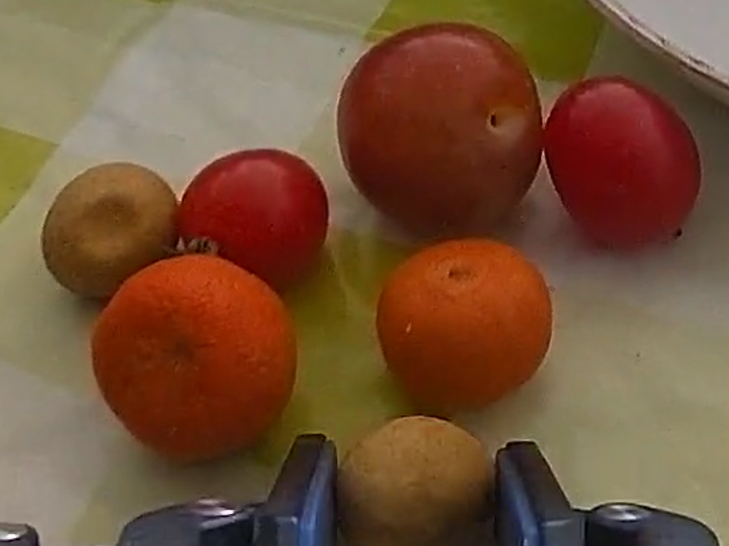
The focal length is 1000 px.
In image terms, the vertical direction the brownish fruit at (412, 488) must move to reach the orange at (197, 344) is up.
To sit at the horizontal centre of the frame, the orange at (197, 344) should move right.
For the orange at (197, 344) versus the smaller red tomato at (256, 205) in the camera frame, the vertical direction is down.
